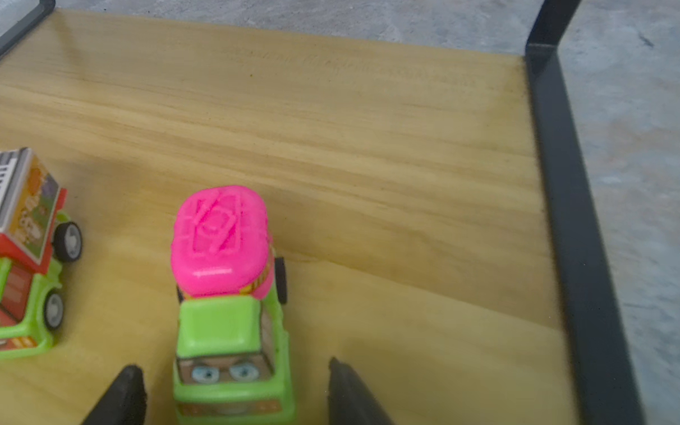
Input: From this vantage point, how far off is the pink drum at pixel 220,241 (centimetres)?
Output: approx. 8.9 centimetres
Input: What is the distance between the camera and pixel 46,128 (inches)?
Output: approx. 5.8 inches
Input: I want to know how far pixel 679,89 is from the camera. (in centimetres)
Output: approx. 20.5 centimetres
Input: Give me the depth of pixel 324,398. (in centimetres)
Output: approx. 10.7 centimetres
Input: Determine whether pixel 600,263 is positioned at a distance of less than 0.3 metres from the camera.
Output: yes
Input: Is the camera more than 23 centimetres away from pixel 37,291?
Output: no
